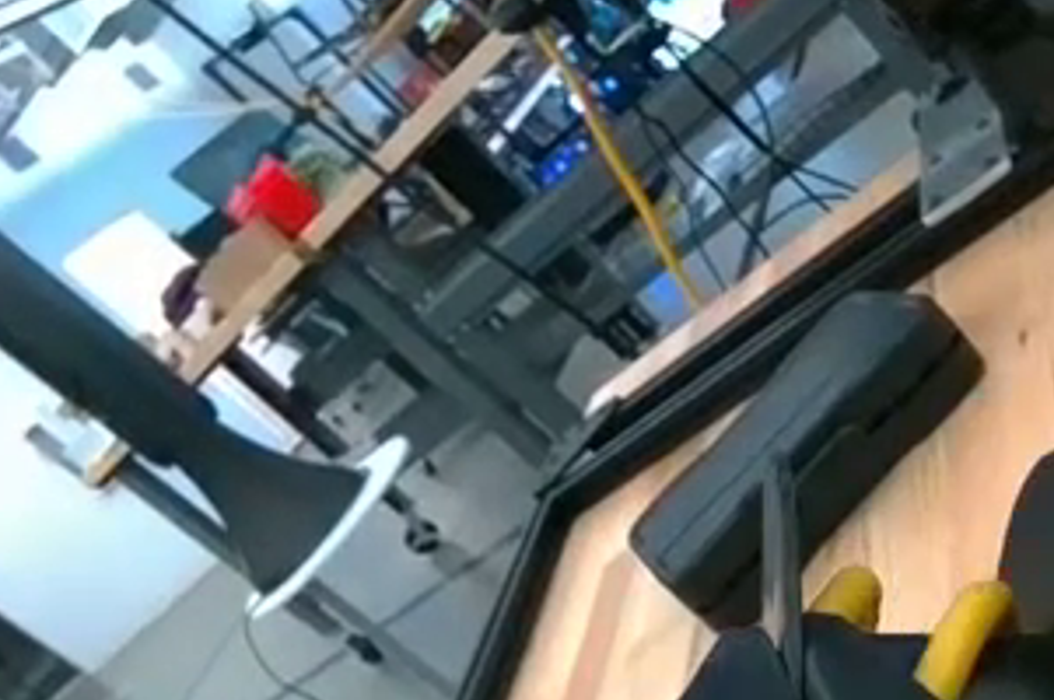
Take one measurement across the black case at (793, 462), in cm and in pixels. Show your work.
Actual span ≈ 15.5 cm
Endpoints: (671, 591), (939, 309)
Apparent span = √((939 − 671)² + (591 − 309)²) = 389 px
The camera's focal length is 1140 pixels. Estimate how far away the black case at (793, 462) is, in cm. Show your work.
Distance = focal length × actual span ÷ apparent span = 1140 × 15.5 ÷ 389 = 45.4 cm
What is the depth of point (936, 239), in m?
0.556
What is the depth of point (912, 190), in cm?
61.8
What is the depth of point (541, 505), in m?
0.703
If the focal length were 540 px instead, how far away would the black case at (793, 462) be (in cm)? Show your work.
Distance = focal length × actual span ÷ apparent span = 540 × 15.5 ÷ 389 = 21.5 cm
